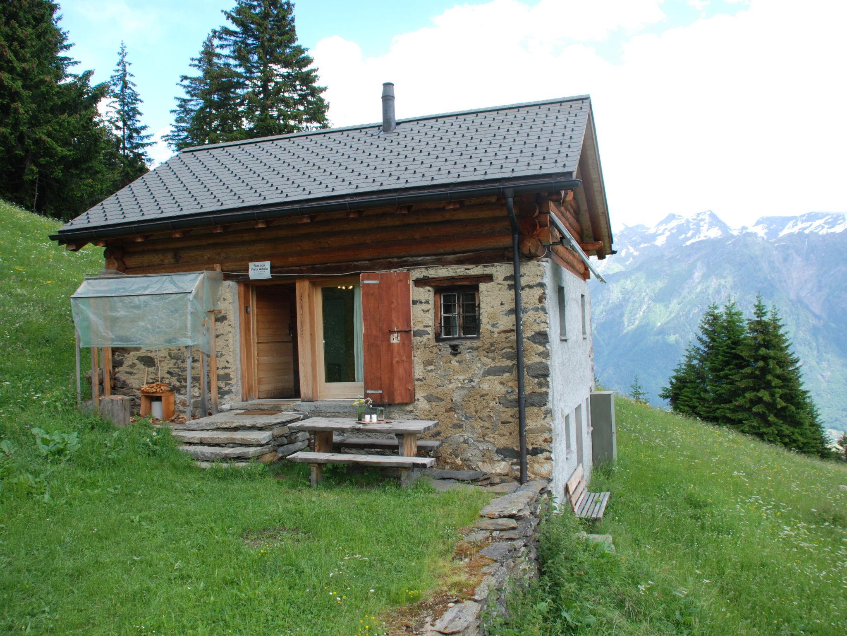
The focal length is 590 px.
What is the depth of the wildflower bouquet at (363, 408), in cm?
750.8
